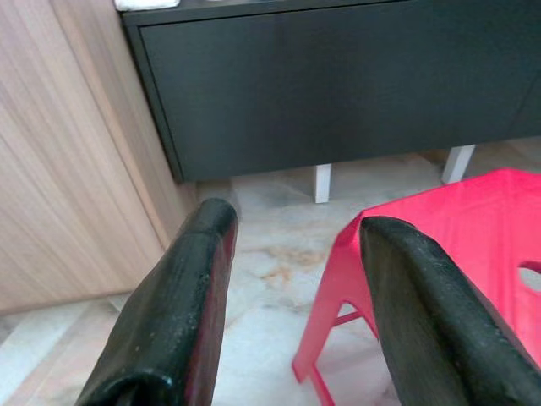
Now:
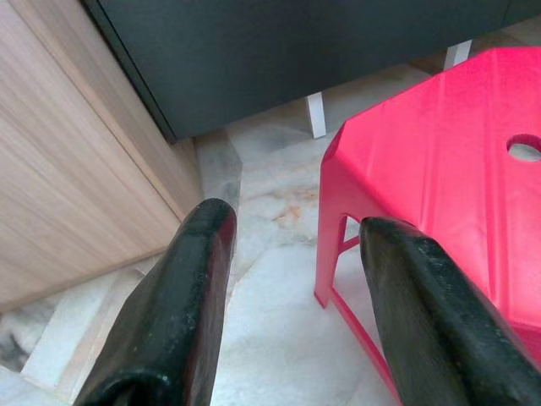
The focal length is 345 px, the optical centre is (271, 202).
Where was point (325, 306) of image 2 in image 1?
[301, 381]
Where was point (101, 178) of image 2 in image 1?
[102, 209]
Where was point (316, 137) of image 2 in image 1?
[318, 202]
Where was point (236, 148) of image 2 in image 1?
[238, 198]
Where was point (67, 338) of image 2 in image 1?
[16, 368]
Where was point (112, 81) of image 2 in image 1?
[138, 118]
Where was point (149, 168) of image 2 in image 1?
[153, 208]
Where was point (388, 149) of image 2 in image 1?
hidden
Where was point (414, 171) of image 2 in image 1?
hidden
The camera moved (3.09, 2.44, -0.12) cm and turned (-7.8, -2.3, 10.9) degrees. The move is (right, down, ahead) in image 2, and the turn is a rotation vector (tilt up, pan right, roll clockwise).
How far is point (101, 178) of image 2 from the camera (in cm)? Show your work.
Same point in image 1: (102, 209)
Lens distortion: small
With the camera's turn undone = (102, 209) rotated by (7.8, 2.3, -10.9) degrees = (119, 193)
Shift in x = 119 - 101 = 18 px
Pixels from centre = 119 - 271 = -152 px
Depth = (focal length × move right - pixels from centre × move ahead) / shift = (345 × 3.09 - (-152) × (-0.12)) / 18 = (1066.05 - 18.24) / 18 = 1047.81 / 18 = 58.2 cm
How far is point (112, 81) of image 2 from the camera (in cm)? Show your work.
Same point in image 1: (138, 118)
Lens distortion: small
With the camera's turn undone = (138, 118) rotated by (7.8, 2.3, -10.9) degrees = (131, 95)
Shift in x = 131 - 112 = 19 px
Pixels from centre = 131 - 271 = -140 px
Depth = (focal length × move right - pixels from centre × move ahead) / shift = (345 × 3.09 - (-140) × (-0.12)) / 19 = (1066.05 - 16.8) / 19 = 1049.25 / 19 = 55.2 cm
